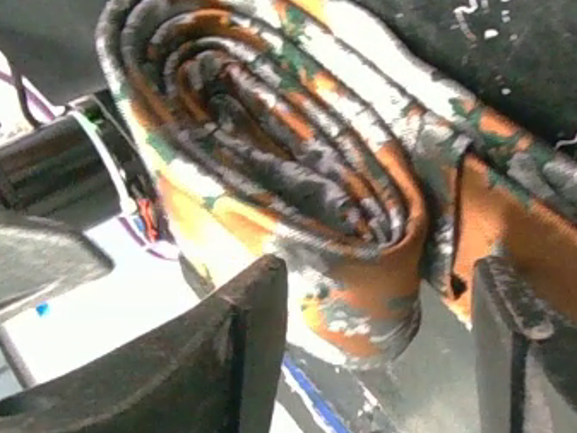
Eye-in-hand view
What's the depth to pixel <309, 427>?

15.4 inches

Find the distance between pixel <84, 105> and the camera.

16.8 inches

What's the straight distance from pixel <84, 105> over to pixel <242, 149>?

10.9 inches

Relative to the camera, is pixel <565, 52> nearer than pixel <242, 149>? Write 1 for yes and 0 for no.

1

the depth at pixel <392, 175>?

6.3 inches

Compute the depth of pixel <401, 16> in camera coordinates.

6.0 inches

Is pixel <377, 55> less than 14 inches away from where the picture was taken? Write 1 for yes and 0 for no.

1

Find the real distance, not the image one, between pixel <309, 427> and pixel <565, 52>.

12.1 inches

